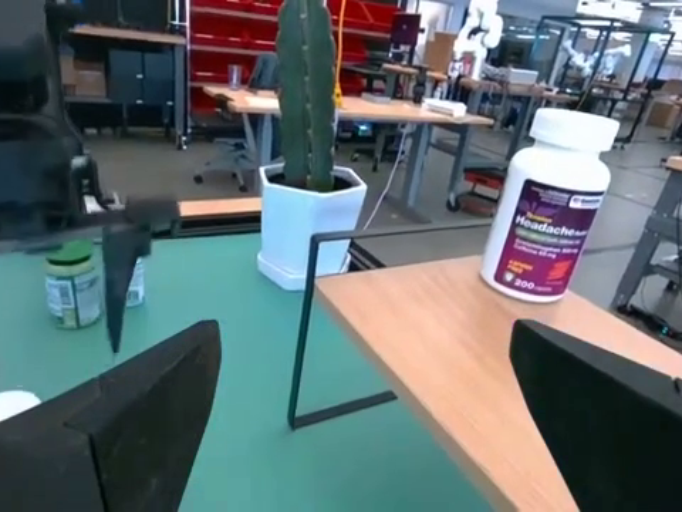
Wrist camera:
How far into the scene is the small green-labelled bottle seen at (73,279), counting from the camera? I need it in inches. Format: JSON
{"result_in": 17}
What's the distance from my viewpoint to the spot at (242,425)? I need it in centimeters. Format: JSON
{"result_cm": 38}
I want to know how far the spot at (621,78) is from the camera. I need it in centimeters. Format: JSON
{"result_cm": 425}
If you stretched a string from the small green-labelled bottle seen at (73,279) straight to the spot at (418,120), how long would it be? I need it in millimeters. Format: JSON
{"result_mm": 2597}
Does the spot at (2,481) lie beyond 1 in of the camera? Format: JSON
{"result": true}
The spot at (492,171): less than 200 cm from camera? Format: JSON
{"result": false}
